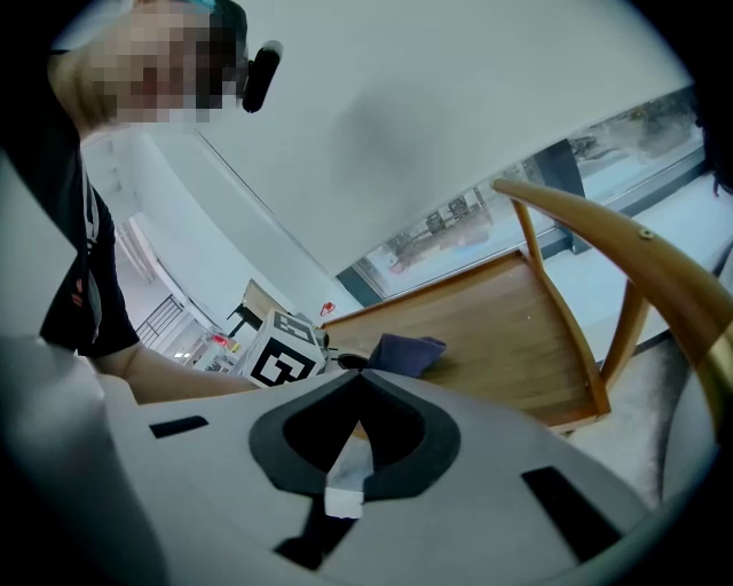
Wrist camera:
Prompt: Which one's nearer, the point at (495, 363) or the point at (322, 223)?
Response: The point at (495, 363).

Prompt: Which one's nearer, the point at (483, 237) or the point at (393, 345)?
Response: The point at (393, 345).

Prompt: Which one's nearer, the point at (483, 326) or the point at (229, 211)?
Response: The point at (483, 326).

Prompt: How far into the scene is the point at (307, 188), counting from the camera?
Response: Around 54.6 cm.

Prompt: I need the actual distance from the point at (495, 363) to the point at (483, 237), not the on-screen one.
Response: Around 63.1 cm.

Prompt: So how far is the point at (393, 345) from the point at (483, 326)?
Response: Around 13.5 cm.

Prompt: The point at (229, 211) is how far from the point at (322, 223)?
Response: Around 40.4 cm.

